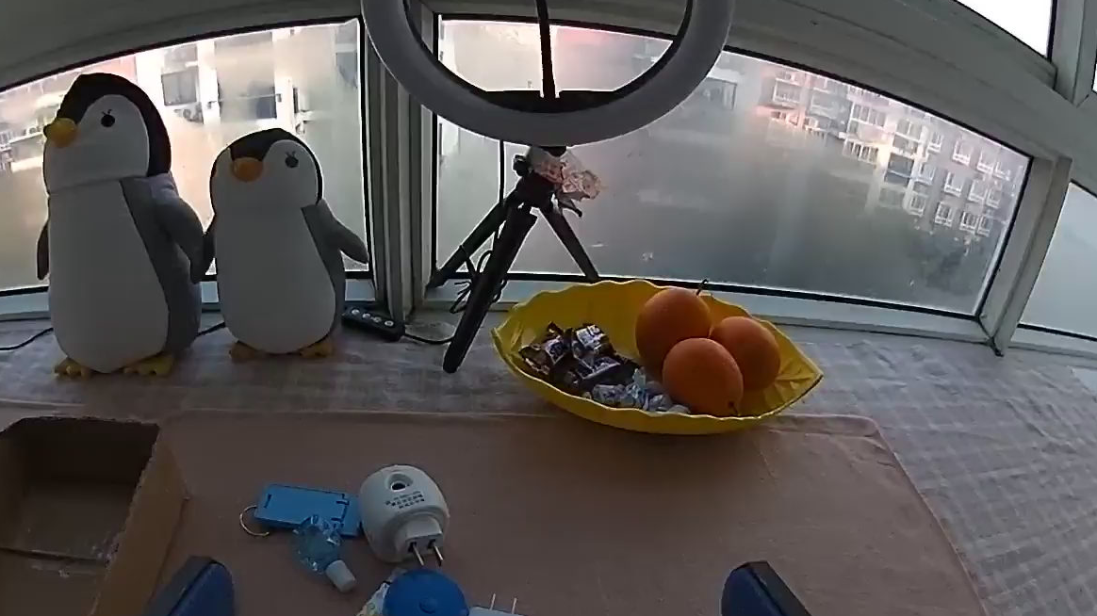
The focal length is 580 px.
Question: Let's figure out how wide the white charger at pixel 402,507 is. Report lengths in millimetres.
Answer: ~53 mm

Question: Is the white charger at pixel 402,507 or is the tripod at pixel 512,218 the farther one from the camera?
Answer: the tripod

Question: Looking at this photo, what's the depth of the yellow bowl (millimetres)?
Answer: ~563 mm

